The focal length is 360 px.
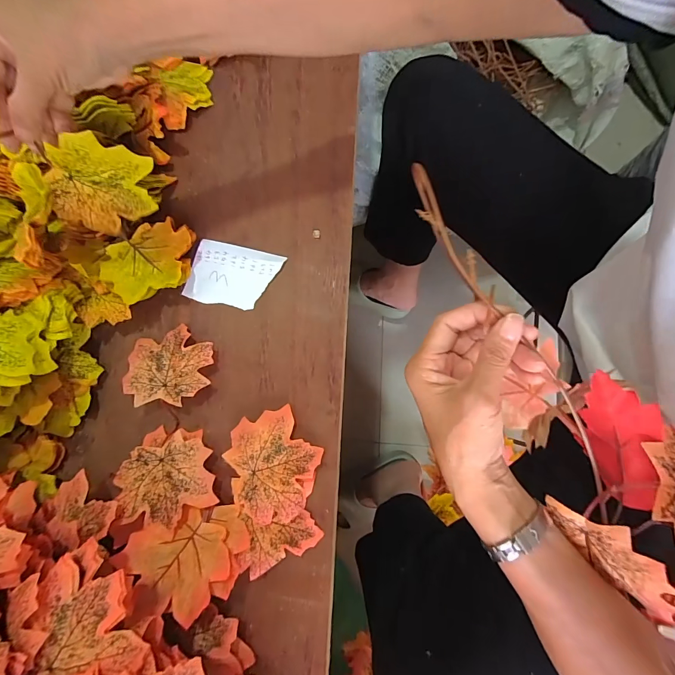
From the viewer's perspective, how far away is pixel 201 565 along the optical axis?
29.5 centimetres

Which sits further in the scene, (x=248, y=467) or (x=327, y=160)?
(x=327, y=160)

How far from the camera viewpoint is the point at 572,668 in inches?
8.61

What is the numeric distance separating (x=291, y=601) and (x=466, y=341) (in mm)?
262

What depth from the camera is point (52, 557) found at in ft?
0.91

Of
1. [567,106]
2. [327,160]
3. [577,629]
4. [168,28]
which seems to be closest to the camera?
[577,629]

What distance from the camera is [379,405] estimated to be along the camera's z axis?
0.80 meters

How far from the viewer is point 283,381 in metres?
0.34

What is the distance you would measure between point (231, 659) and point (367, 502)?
15.22 inches

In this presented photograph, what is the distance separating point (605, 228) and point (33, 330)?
60.7 centimetres

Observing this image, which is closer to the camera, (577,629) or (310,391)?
(577,629)

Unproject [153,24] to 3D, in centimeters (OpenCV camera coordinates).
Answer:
(-12.5, -21.3, 24.5)

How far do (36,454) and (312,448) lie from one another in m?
0.28

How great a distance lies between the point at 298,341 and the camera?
352 mm

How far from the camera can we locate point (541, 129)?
0.37m

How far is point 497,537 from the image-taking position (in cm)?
23.4

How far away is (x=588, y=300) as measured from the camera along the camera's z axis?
14.01 inches

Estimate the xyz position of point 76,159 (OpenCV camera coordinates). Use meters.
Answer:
(-0.201, -0.137, 0.277)

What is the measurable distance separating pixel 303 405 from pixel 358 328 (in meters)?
0.48

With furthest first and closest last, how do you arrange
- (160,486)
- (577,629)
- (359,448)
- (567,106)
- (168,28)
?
(359,448), (567,106), (160,486), (168,28), (577,629)

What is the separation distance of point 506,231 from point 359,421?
1.600 feet

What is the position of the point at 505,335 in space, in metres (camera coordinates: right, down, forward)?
(0.106, -0.001, 0.227)

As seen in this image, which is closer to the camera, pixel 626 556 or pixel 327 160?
pixel 626 556
